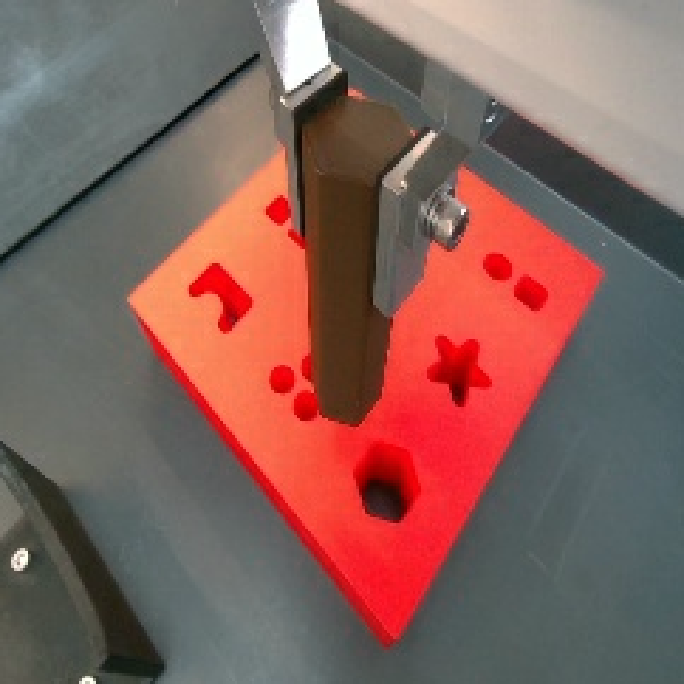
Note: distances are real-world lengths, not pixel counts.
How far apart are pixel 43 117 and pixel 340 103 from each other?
362 mm

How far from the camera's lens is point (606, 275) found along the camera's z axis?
0.362 metres

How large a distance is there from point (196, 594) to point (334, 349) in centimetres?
17.4

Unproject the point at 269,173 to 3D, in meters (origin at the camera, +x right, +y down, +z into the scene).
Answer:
(-0.055, -0.096, 0.334)

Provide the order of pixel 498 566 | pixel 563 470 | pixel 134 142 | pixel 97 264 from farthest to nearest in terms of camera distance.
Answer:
pixel 134 142 → pixel 97 264 → pixel 563 470 → pixel 498 566

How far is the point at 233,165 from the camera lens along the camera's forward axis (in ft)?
1.340

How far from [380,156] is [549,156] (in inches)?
12.91

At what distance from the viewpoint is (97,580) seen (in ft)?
0.769

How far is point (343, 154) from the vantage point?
0.398 feet

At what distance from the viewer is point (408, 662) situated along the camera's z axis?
0.822 ft

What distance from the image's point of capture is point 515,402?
261mm

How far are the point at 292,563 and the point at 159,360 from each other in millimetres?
150

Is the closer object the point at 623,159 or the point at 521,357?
the point at 623,159

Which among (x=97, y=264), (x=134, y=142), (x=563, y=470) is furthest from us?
(x=134, y=142)

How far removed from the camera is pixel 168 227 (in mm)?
378

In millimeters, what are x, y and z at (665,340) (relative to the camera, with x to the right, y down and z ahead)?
(246, -1, 338)

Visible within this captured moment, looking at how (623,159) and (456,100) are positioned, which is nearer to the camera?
(623,159)

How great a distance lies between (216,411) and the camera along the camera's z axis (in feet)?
0.843

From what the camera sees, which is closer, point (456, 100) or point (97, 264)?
point (456, 100)

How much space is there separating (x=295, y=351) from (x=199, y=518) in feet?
0.337

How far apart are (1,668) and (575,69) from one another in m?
0.331

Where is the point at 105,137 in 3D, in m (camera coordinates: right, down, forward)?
(-0.217, -0.141, 0.395)

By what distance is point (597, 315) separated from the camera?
0.346 m
